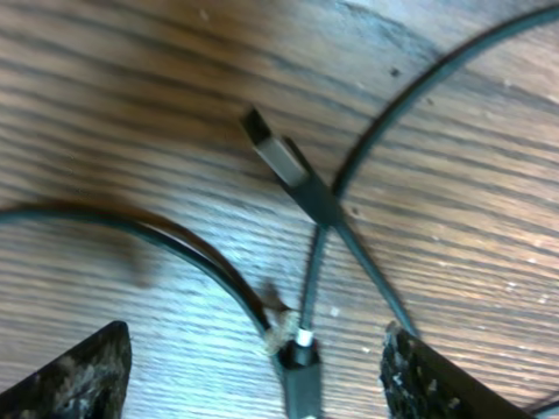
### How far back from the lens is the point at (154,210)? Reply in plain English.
Around 9.7 centimeters.

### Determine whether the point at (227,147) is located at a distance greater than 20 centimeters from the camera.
no

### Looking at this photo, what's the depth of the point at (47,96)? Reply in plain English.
It's roughly 8.3 centimeters from the lens.

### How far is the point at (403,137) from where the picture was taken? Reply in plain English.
It's 9.4 centimeters away.

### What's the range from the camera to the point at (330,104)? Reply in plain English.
Its depth is about 8.9 centimeters.

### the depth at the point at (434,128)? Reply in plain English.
Approximately 9.4 centimeters.

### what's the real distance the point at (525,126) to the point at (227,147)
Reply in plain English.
~7.4 centimeters

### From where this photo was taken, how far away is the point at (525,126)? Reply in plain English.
Approximately 9.6 centimeters.

